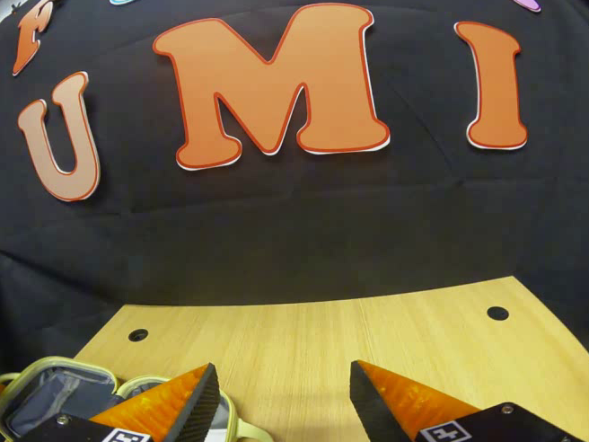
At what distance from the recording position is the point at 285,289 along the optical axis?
0.610m

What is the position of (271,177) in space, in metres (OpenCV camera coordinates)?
(-0.036, -0.083, 0.485)

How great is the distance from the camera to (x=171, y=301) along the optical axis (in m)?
0.640

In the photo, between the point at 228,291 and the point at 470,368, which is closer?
the point at 470,368

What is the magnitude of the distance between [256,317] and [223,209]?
289 millimetres

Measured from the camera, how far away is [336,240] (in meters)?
0.548

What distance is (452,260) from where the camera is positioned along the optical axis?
0.576 metres

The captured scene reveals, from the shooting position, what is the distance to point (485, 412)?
0.216 feet

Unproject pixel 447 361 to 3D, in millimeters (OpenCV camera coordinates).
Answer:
(292, 277, 434)

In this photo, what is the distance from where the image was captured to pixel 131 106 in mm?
426

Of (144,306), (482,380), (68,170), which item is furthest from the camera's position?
(144,306)

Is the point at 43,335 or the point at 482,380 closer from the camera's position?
the point at 482,380

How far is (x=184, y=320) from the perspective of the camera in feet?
2.031

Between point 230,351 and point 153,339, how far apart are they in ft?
0.634

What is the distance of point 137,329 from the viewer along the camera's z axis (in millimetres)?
585

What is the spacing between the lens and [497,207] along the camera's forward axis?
512mm

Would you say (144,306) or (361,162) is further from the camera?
(144,306)

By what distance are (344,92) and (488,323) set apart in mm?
590

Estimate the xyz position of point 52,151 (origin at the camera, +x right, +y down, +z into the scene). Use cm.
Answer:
(-49.2, -19.2, 44.9)

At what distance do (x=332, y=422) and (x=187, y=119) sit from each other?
22.99 inches

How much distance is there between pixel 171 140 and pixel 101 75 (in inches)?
8.55

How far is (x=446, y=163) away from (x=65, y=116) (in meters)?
0.719

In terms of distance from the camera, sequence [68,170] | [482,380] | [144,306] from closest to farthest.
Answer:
[482,380] < [68,170] < [144,306]
